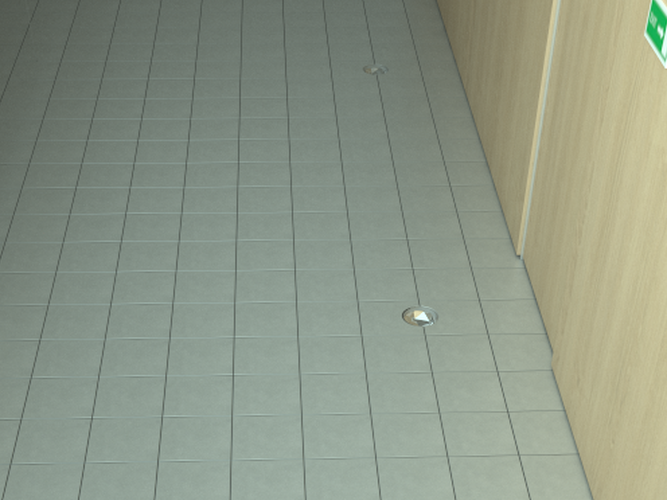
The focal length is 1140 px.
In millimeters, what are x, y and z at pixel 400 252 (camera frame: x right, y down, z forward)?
(372, 24, 6631)

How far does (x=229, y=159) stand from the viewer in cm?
759

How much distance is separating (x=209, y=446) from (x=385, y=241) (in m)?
2.05

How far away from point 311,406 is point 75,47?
4670mm

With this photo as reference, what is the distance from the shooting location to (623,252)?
4576mm

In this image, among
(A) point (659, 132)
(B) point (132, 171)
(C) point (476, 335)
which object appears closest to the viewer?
(A) point (659, 132)

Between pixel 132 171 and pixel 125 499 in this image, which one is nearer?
pixel 125 499

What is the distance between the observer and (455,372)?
5.63 meters

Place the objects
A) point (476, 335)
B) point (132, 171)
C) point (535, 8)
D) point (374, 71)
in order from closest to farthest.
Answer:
point (476, 335)
point (535, 8)
point (132, 171)
point (374, 71)

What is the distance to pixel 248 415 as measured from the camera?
5.30m

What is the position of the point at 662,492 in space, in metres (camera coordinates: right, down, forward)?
(1.16, 0.83, 3.95)

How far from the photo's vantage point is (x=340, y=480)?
491 cm

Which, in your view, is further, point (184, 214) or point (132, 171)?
point (132, 171)

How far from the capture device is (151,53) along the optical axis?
29.7 feet

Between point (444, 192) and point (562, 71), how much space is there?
157cm

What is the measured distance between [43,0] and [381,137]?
3.54 metres

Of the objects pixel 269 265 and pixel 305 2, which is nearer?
pixel 269 265

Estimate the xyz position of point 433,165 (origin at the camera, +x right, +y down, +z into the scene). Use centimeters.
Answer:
(63, -49, 756)

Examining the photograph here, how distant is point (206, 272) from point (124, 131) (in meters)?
1.85

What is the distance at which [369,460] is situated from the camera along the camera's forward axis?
198 inches

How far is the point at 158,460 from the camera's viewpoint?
501 centimetres

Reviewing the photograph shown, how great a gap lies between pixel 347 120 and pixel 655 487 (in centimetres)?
455

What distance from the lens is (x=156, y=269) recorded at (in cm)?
642
